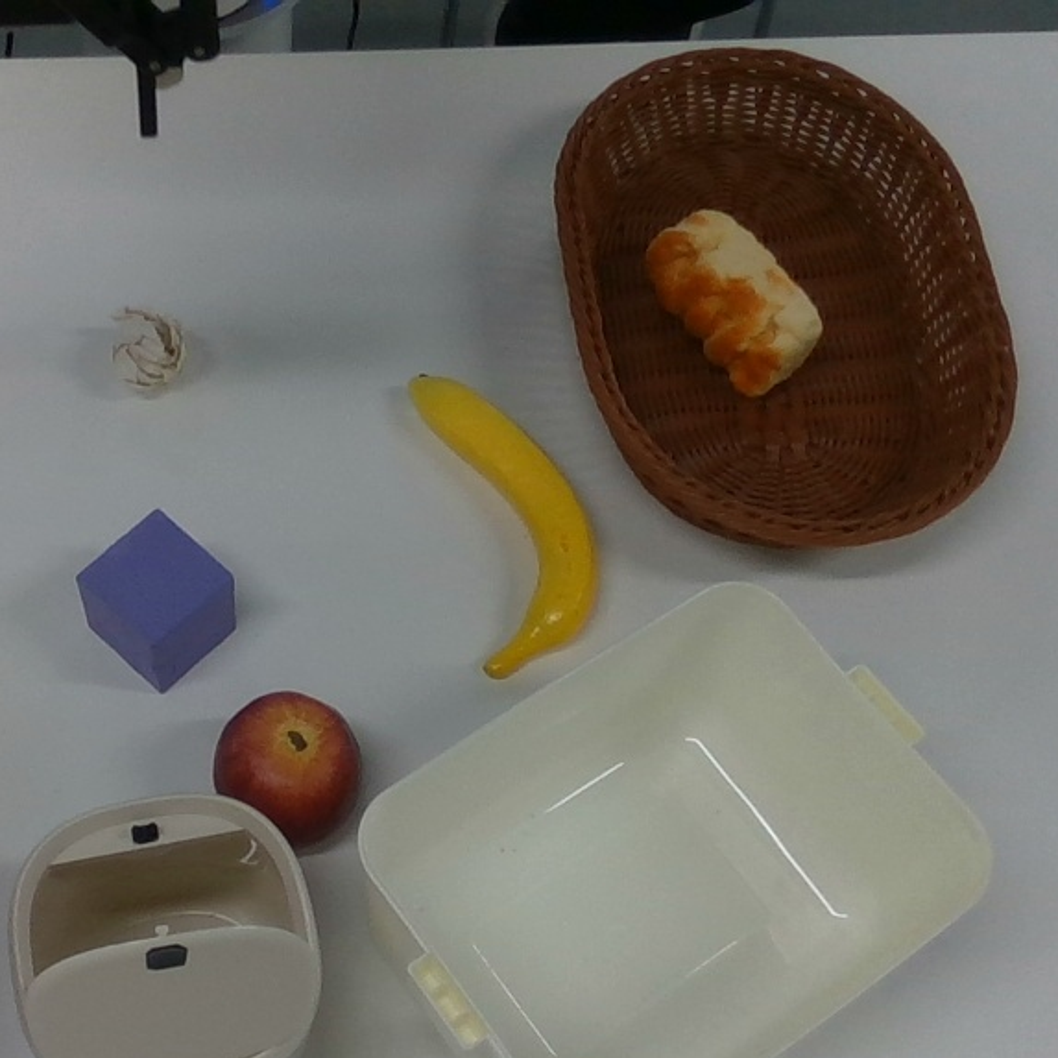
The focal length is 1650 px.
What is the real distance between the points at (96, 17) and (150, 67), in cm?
3.7
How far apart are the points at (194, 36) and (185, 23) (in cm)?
0.8
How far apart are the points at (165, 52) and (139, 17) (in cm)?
1.9
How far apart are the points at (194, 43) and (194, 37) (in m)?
0.003
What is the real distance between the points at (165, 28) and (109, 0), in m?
0.025
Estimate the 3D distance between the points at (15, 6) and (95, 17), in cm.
3.0
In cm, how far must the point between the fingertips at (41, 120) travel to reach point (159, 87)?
5.6
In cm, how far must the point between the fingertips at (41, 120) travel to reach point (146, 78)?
5.8
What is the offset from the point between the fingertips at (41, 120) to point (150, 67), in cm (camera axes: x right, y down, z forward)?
5.0, -0.8, -3.9
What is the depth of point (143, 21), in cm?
65.8
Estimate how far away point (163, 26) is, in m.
0.653
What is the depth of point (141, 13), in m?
0.656
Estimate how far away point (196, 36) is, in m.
0.643
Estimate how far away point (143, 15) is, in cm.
65.6
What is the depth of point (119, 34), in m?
0.632
